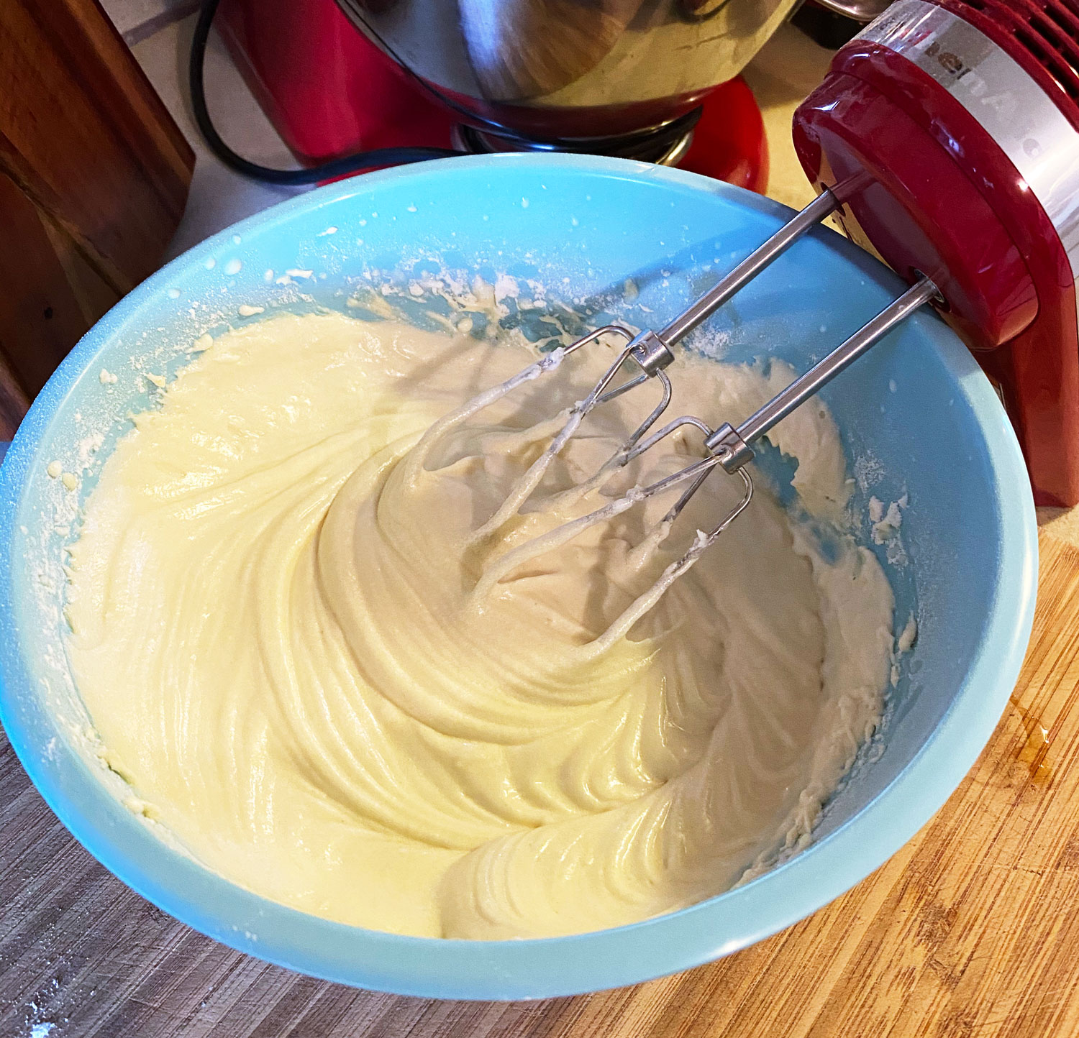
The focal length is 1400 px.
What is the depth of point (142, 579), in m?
0.427
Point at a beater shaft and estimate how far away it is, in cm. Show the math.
Location: (815, 377)
Edge pixels: (718, 453), (931, 282)
Size in pixels = sqrt((931 - 718)**2 + (453 - 282)**2) = 273 px
Actual size ~ 7.5 cm
Depth = focal length * actual size / size in pixels = 1400 * 7.5 / 273 = 38.5 cm
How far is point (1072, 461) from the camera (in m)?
0.437
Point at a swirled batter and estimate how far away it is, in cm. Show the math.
Location: (444, 689)
Edge pixels: (75, 559), (871, 721)
Size in pixels = sqrt((871 - 75)**2 + (721 - 559)**2) = 812 px
Actual size ~ 25.2 cm
Depth = focal length * actual size / size in pixels = 1400 * 25.2 / 812 = 43.4 cm
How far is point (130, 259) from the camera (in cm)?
52.9
